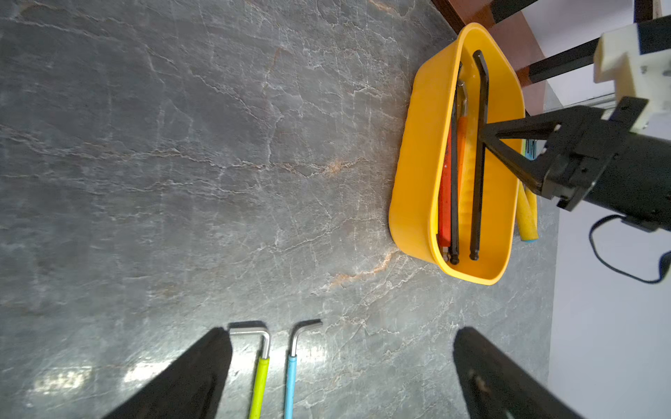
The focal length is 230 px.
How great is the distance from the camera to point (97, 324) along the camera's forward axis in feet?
0.438

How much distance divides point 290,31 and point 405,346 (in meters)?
0.323

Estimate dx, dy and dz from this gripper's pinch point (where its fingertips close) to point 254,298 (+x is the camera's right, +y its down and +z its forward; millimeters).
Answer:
(-64, 15, 85)

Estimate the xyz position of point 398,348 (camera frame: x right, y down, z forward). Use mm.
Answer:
(69, 151, 268)

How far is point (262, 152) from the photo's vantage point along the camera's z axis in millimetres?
184

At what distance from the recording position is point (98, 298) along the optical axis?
0.134 metres

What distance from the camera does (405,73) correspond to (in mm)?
275

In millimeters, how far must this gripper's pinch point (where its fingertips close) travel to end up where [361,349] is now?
168

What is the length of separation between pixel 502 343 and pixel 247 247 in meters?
0.476

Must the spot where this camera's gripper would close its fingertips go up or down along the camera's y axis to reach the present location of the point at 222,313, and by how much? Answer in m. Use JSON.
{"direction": "down", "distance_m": 0.021}

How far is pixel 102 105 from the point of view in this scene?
0.135 m

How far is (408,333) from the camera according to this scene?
0.277 metres

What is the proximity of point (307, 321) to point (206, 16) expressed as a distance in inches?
9.04

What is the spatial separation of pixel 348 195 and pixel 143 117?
0.160 metres

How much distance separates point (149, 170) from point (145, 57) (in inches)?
2.57

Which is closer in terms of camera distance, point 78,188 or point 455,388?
point 78,188

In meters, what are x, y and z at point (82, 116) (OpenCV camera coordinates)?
(-0.141, -0.046, 0.130)

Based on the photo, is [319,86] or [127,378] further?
[319,86]

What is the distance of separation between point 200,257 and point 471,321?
1.240 ft

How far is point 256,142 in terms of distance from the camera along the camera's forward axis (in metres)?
0.181

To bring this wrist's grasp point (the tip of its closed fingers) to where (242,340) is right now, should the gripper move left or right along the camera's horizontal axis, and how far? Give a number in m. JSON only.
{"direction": "left", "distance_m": 0.071}

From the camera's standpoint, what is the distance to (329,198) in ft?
0.714

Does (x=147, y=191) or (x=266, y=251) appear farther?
(x=266, y=251)

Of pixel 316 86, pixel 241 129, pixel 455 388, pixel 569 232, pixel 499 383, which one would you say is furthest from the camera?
pixel 569 232

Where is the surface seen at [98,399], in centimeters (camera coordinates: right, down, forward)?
(-13.6, 10.3, 13.4)

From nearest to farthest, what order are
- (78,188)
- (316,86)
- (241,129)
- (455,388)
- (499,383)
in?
(499,383) → (78,188) → (241,129) → (316,86) → (455,388)

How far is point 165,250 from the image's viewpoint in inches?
5.92
